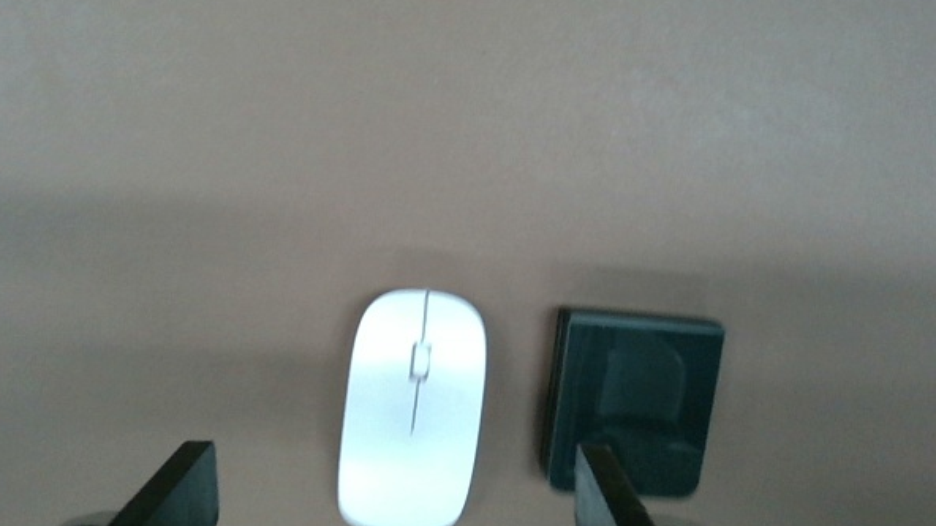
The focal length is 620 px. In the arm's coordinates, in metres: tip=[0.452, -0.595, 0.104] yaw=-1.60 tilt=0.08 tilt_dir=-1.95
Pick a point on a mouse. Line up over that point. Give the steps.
Mouse: at (418, 364)
Where the gripper would land: (394, 377)
Error right in the picture ≈ 0.010 m
Error up in the picture ≈ 0.005 m
Picture right, in the arm's axes = (cos(yaw), sin(yaw)) = (cos(-1.60), sin(-1.60)) = (-0.029, -1.000)
Picture up, in the arm's axes = (-sin(yaw), cos(yaw)) = (1.000, -0.029)
Move = error right × picture right + error up × picture up = 0.010 × (-0.029, -1.000) + 0.005 × (1.000, -0.029) = (0.005, -0.010) m
Target = tip + move = (0.452, -0.595) + (0.005, -0.010) = (0.457, -0.605) m
Length of the move = √(0.005² + (-0.010)²) = 0.011 m
Lined up already (within 0.02 m)? 0.011 < 0.02, so yes
